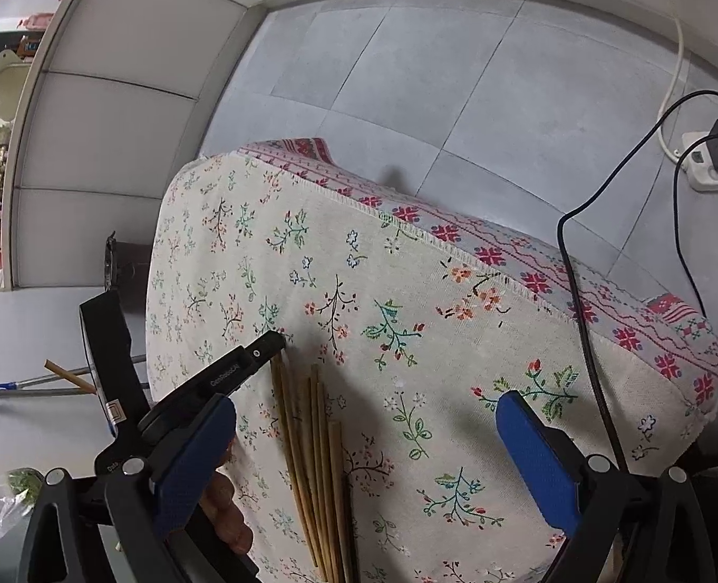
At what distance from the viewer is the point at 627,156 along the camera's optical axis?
27.7 cm

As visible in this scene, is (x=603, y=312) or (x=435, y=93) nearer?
(x=603, y=312)

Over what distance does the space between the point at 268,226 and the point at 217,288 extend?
119 mm

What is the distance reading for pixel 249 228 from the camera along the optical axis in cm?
29.8

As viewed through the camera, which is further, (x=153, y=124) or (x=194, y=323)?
(x=153, y=124)

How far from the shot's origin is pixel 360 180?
239mm

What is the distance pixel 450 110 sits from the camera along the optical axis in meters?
0.441

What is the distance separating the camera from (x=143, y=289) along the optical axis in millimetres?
966

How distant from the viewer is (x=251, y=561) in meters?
0.138

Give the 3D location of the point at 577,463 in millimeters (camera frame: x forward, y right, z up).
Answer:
(64, 59, -46)

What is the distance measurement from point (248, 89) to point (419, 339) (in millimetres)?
1040

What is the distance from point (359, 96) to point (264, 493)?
669mm

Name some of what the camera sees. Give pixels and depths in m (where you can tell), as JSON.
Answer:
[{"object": "black cable", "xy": [579, 302]}, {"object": "mop handle", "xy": [49, 392]}, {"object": "flowered tablecloth", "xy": [425, 286], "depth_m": 0.175}]

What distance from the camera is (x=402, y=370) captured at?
187mm

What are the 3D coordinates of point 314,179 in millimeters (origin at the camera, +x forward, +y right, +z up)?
(238, -34, 86)

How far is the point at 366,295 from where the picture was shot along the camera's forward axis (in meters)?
0.202

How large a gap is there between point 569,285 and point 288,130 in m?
0.733

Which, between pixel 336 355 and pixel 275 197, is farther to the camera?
pixel 275 197
